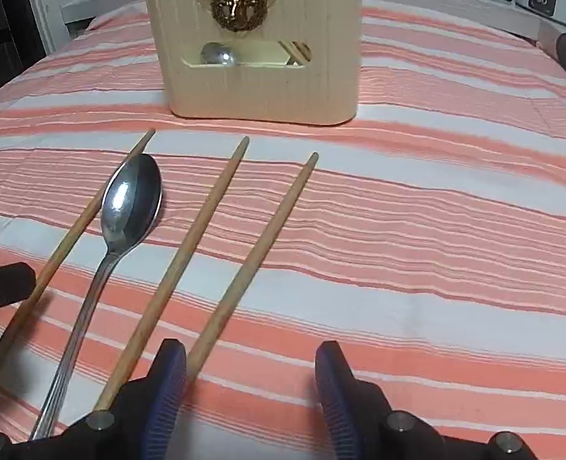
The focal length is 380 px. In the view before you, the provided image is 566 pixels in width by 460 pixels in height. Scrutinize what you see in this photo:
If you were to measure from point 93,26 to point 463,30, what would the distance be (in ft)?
2.293

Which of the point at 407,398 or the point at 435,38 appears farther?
the point at 435,38

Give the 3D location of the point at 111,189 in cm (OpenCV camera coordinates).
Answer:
(-10.1, -2.5, 20.6)

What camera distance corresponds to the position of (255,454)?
0.122 metres

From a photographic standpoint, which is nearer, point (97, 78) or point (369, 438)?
point (369, 438)

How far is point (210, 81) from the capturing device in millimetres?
268

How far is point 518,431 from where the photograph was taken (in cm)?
11.9

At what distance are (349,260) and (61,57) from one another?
0.590m

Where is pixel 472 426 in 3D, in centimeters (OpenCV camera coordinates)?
(7.9, 7.8, 12.5)

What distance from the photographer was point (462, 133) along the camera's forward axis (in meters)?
0.270

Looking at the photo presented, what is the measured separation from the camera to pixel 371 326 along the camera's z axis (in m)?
0.161

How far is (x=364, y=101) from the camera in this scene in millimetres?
307

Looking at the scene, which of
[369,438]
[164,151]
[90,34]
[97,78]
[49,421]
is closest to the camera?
[369,438]

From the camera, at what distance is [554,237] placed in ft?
0.630

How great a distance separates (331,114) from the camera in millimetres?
272

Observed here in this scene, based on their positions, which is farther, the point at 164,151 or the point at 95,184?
the point at 164,151

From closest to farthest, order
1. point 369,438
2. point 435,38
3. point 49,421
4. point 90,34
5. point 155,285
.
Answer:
point 369,438 < point 49,421 < point 155,285 < point 435,38 < point 90,34

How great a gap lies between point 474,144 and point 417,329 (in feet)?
0.565

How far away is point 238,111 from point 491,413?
0.259 metres

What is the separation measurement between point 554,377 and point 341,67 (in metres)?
0.230

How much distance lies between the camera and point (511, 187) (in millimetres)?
224

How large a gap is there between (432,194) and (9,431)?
0.865ft

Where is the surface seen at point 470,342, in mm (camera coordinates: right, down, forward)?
(87, 50, 152)
